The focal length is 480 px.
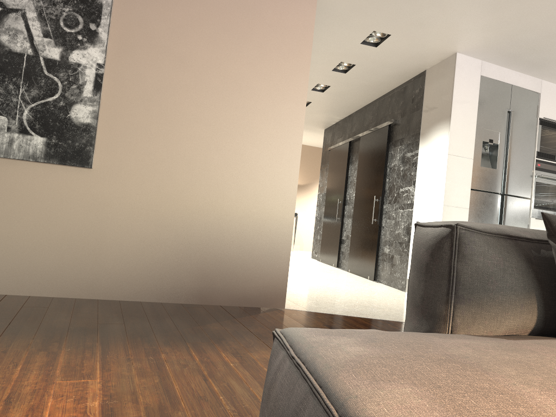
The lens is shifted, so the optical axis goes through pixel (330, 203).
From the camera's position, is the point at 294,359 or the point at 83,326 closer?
the point at 294,359

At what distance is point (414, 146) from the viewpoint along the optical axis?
17.9 ft

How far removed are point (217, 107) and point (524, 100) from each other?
136 inches

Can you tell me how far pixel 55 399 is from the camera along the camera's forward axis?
4.98 feet

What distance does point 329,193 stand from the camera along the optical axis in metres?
8.31

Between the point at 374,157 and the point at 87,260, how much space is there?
13.5ft

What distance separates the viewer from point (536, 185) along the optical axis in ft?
17.4

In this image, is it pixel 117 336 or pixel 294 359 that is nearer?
pixel 294 359

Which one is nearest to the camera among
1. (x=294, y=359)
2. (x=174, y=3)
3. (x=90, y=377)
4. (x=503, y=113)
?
(x=294, y=359)

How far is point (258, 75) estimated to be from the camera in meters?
3.49

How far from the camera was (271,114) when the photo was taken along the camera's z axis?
3516 mm

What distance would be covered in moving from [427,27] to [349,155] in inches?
136

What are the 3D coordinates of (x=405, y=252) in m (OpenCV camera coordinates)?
(0.84, 0.55, 5.35)

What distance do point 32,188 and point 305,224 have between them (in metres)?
8.37

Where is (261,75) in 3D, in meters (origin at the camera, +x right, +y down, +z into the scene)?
(-0.51, -0.94, 3.50)

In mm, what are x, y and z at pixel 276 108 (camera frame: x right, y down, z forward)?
(-397, -705, 3527)

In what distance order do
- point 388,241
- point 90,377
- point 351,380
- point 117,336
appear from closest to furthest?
point 351,380, point 90,377, point 117,336, point 388,241

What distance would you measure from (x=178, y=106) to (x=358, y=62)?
2.61 metres

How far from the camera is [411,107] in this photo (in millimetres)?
5639

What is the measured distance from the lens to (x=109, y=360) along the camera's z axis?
1947mm

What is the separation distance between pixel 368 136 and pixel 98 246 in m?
4.36

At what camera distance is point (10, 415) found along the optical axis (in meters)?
1.38
